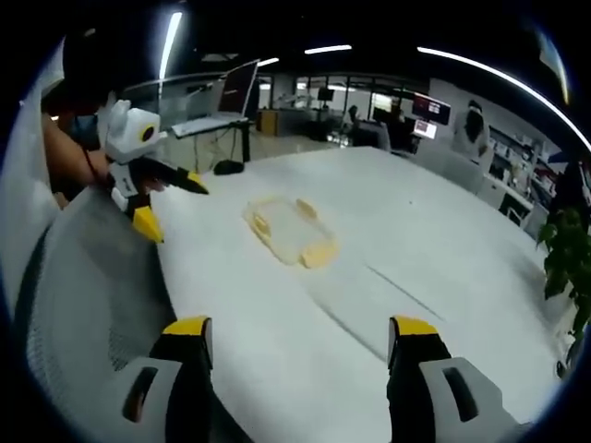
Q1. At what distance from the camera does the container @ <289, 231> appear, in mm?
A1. I'd say 347 mm.

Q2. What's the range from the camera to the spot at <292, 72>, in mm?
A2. I'd say 4110 mm.

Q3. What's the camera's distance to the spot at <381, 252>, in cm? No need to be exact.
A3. I'd estimate 32 cm.

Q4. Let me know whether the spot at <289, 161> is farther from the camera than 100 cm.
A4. no

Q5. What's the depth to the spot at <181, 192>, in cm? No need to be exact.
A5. Its depth is about 45 cm.

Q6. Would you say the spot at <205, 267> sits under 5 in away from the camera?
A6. no

